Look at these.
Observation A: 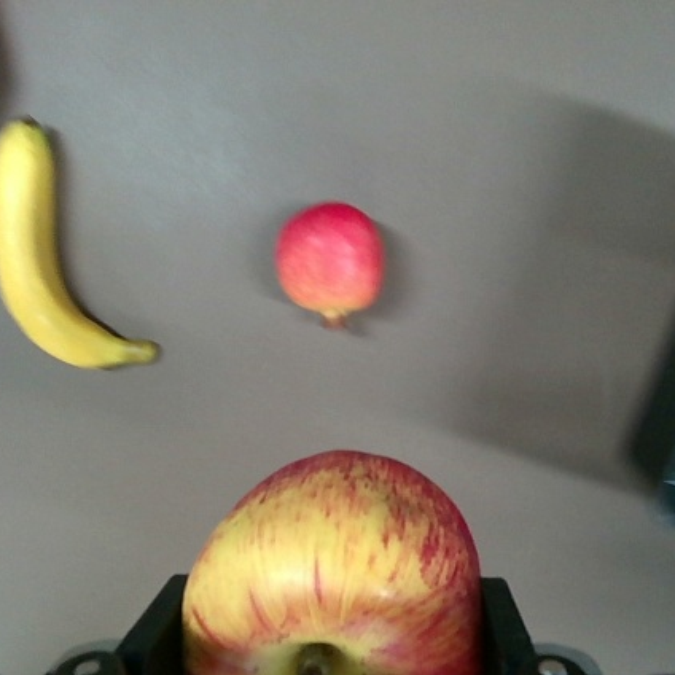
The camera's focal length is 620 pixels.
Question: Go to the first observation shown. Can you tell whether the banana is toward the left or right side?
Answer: left

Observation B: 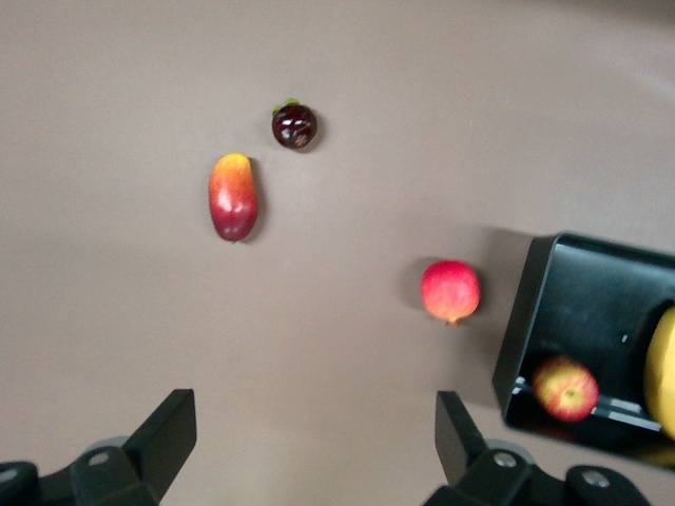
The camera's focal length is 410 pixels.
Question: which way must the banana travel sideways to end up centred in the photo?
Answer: left

